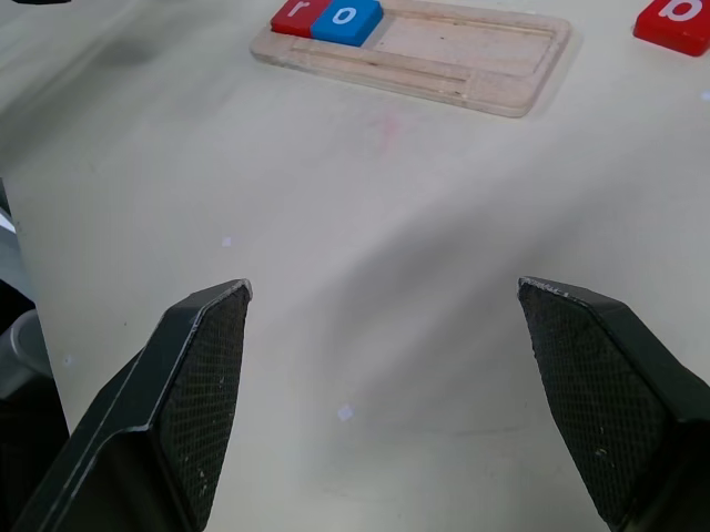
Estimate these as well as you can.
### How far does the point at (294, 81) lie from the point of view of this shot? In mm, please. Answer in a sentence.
The depth is 240 mm.

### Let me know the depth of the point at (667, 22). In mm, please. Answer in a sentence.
The camera is 179 mm from the point at (667, 22).

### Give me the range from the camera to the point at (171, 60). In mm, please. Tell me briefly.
Roughly 292 mm.

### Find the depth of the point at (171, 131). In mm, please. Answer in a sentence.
It's roughly 256 mm from the lens.

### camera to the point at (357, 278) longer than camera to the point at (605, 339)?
Yes.

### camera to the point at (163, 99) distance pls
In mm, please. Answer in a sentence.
I'd say 273 mm.

